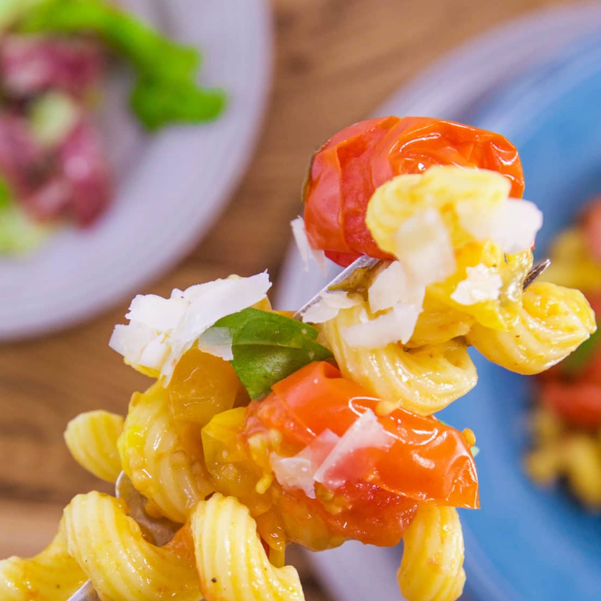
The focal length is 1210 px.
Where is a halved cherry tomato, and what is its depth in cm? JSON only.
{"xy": [377, 467], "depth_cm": 16.9}
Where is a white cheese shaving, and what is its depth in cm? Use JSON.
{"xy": [180, 320], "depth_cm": 17.3}
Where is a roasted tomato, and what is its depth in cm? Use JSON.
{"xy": [382, 164], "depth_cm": 17.3}
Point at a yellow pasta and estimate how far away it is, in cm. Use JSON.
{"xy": [403, 367], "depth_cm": 17.2}
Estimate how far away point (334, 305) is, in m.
0.172
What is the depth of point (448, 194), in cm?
15.6
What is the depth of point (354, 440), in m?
0.167
